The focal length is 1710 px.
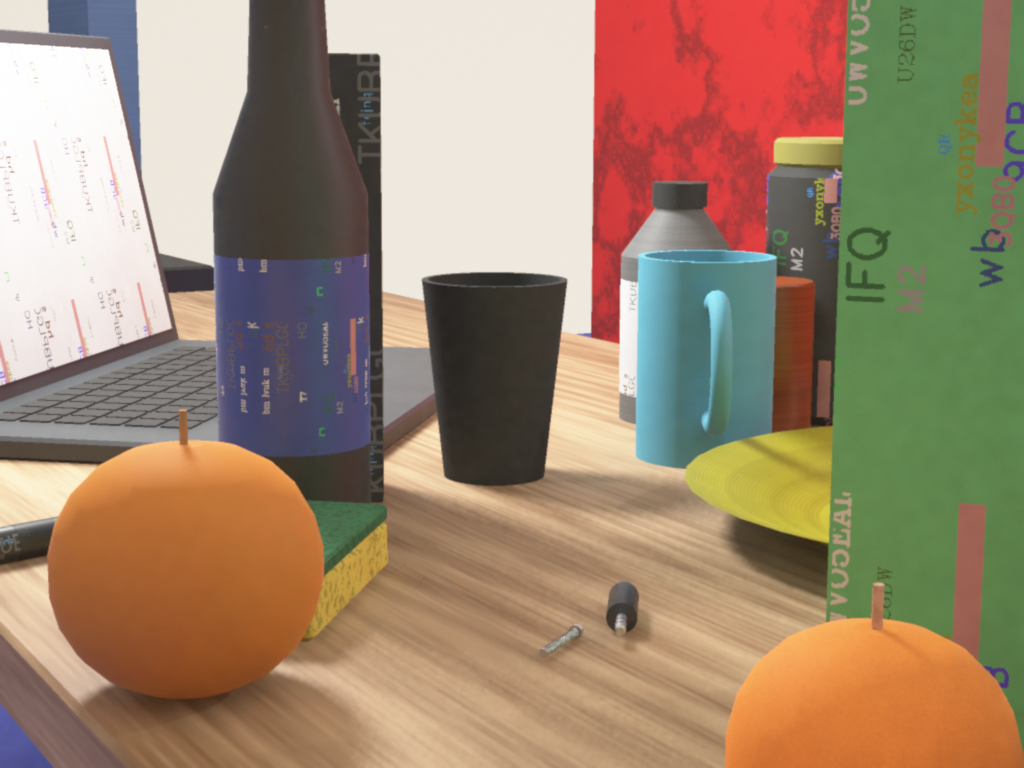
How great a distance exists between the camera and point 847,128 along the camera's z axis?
1.475 ft

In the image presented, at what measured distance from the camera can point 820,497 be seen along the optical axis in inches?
29.07

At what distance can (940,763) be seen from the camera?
1.153ft

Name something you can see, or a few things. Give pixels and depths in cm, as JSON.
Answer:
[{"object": "bolt", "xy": [562, 640], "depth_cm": 55.1}, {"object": "mug", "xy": [703, 352], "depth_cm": 80.9}]

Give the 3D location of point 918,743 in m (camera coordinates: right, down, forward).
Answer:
(0.084, 0.074, 0.352)

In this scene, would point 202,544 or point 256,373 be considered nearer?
point 202,544

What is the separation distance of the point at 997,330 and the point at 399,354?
687 millimetres

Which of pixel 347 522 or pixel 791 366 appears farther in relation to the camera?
pixel 791 366

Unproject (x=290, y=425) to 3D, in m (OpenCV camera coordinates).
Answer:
(-0.084, 0.016, 0.650)

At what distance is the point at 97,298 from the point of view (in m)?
1.056

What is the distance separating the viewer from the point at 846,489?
46.4cm

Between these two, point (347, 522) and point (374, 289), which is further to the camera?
point (374, 289)

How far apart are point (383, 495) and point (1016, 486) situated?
0.356 m

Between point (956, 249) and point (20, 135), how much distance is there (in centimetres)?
69.1

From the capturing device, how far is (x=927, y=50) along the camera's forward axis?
1.439 feet

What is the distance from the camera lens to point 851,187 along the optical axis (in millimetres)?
451

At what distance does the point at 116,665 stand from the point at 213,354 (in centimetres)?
62.2

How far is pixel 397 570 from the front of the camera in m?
0.642
